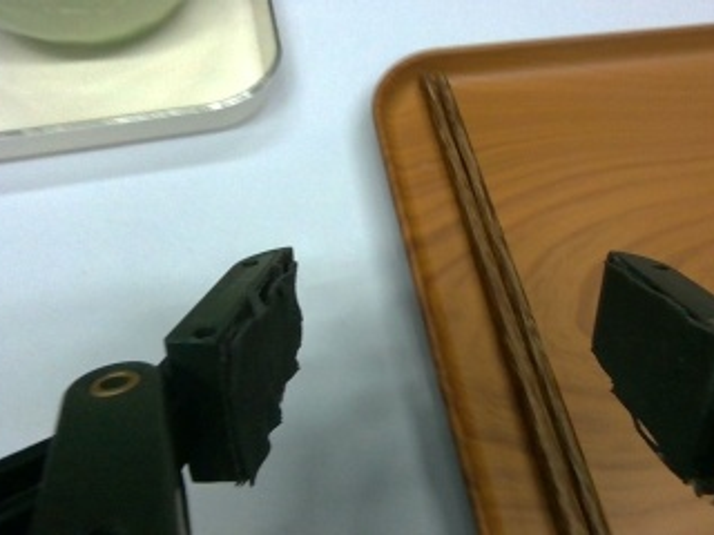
what is distance of the surface at column 239, row 239 to the camera
1. 11.6cm
2. 17.5cm
2. 17.5cm
What is the distance between the camera and the surface at column 251, row 440?
1. 29.3cm
2. 58.0cm
3. 14.8cm
4. 7.5cm
4. 7.5cm
Work out how far the surface at column 628, row 397 is from the camera's viewpoint.
1. 36.2cm
2. 17.7cm
3. 8.7cm
4. 74.0cm
3. 8.7cm
How much distance lies between the surface at column 110, row 108 and the surface at column 251, row 440, point to point?
1. 3.1cm
2. 17.4cm
3. 5.5cm
4. 9.7cm
2. 17.4cm
The surface at column 110, row 108 and the surface at column 94, row 342: which is further from the camera?
1. the surface at column 110, row 108
2. the surface at column 94, row 342
1. the surface at column 110, row 108
Report the depth value at the surface at column 25, row 315.
1. 16.2cm
2. 24.2cm
1. 16.2cm
If I'm looking through this camera, how far away is the surface at column 536, row 253?
1. 16.6cm
2. 45.0cm
3. 27.4cm
4. 10.1cm
1. 16.6cm
